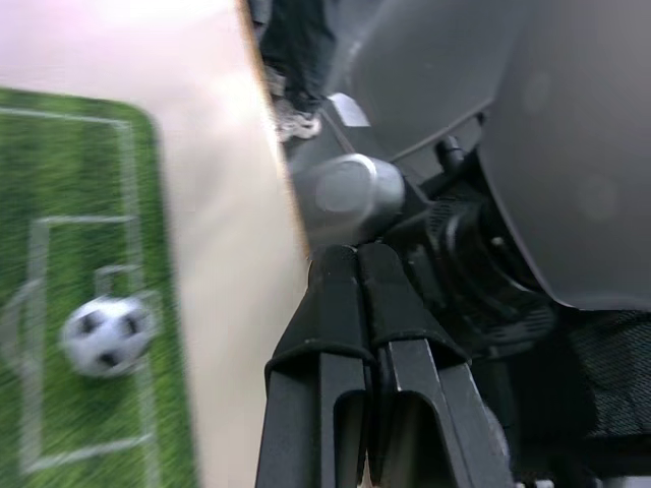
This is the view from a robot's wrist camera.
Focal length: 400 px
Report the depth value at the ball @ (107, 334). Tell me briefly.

Relative to the camera, the ball @ (107, 334) sits at a depth of 10.9cm.

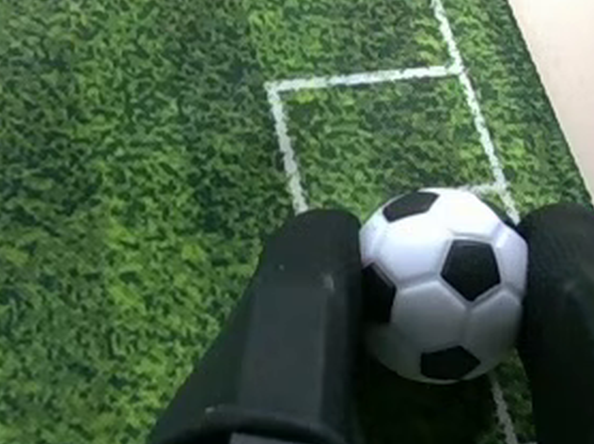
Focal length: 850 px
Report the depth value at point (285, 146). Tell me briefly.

Relative to the camera, point (285, 146) sits at a depth of 11.4cm.

